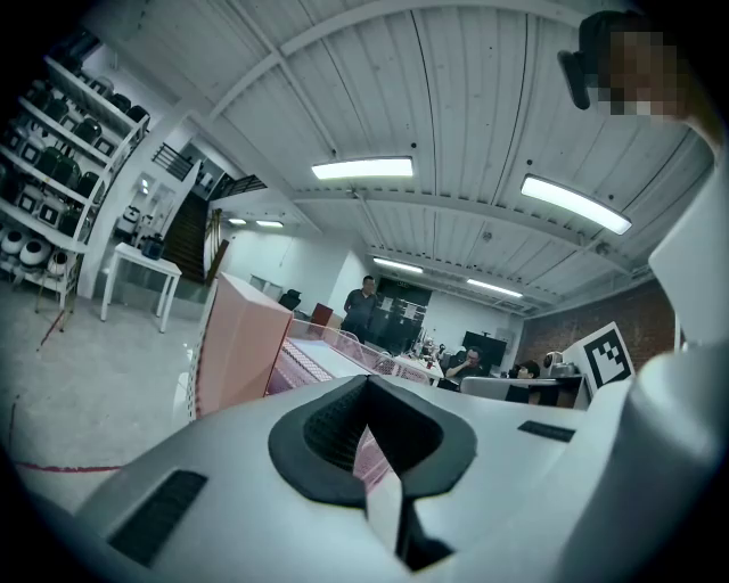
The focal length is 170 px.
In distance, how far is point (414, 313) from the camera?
4658 mm

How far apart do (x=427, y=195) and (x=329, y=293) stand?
2573 mm

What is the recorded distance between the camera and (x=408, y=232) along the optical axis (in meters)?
3.176

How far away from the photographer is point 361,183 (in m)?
2.308

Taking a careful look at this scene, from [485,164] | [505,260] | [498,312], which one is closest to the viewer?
[485,164]

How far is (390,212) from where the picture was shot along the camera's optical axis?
2.751 meters

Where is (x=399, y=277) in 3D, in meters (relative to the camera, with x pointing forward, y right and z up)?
(4.861, 0.956, 0.387)

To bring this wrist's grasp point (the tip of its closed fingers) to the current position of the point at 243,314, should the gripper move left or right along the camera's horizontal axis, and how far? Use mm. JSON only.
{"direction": "left", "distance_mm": 133}

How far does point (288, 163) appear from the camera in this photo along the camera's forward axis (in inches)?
88.20

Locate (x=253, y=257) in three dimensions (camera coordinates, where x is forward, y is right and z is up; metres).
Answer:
(4.437, -3.262, 0.956)

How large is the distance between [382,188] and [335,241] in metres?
1.895

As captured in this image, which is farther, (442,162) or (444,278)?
(444,278)

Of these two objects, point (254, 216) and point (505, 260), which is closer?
point (505, 260)

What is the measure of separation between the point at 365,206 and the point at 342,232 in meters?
1.503

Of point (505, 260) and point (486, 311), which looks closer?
point (505, 260)

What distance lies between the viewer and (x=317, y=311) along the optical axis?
3482 mm

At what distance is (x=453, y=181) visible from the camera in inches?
66.50

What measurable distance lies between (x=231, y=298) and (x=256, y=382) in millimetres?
106

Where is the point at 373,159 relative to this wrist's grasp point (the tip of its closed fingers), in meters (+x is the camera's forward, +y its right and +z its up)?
(1.288, 0.060, 1.294)

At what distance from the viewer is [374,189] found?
2.341 metres

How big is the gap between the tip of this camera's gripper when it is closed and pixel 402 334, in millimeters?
4757

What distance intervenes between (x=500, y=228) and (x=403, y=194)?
1474 mm

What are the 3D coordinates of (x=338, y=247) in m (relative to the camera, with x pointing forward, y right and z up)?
(3.813, -0.613, 0.981)

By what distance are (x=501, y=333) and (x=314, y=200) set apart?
18.216ft

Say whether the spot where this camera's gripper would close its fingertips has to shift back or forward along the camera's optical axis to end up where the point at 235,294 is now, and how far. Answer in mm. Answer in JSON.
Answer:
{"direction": "forward", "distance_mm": 71}

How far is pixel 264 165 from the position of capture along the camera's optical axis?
226.2 centimetres

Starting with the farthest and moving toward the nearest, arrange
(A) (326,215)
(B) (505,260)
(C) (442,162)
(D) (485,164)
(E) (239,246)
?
(E) (239,246)
(A) (326,215)
(B) (505,260)
(C) (442,162)
(D) (485,164)
